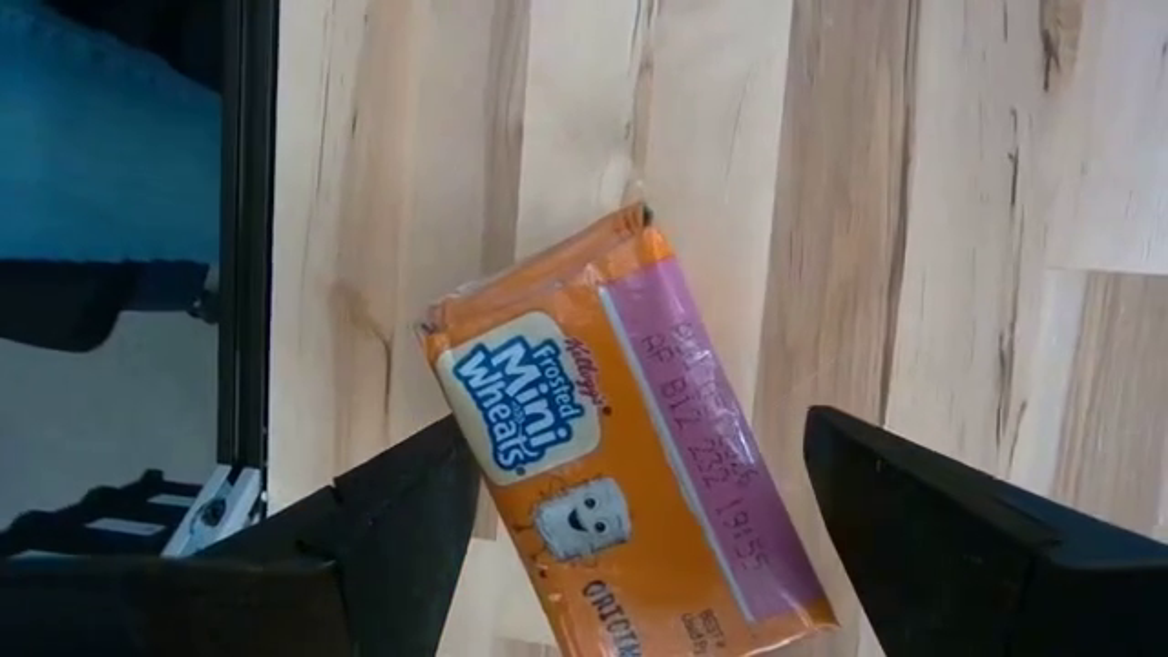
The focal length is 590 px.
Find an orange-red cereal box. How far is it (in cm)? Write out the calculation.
Pixel: (570, 353)
Edges: (503, 516), (739, 411)
Size in pixels = √((739 − 503)² + (516 − 411)²) = 258 px
True size ≈ 4.0 cm
Depth = focal length × true size ÷ size in pixels = 590 × 4.0 ÷ 258 = 9.1 cm
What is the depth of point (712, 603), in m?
0.088
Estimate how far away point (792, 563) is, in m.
0.088
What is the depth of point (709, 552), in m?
0.088
